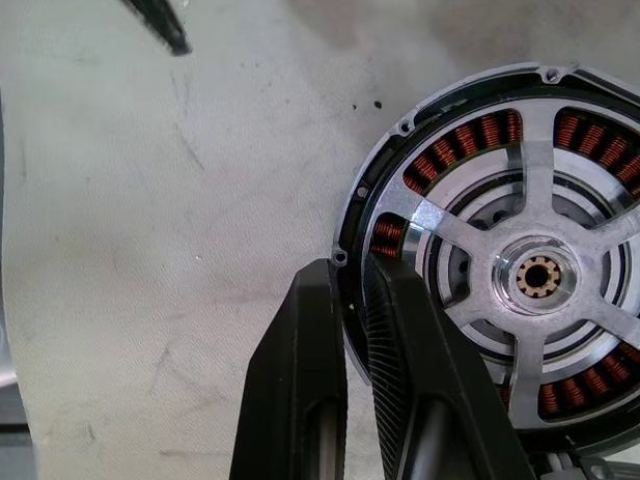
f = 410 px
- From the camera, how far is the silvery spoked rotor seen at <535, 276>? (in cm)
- Around 9.9 cm.
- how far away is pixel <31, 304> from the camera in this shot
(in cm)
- Around 16.0 cm.
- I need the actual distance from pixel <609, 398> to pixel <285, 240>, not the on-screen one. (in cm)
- Around 10.3 cm.
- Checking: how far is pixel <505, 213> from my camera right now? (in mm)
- Around 102 mm.
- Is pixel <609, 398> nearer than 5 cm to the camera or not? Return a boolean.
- False
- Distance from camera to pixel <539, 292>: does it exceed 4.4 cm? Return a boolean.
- True
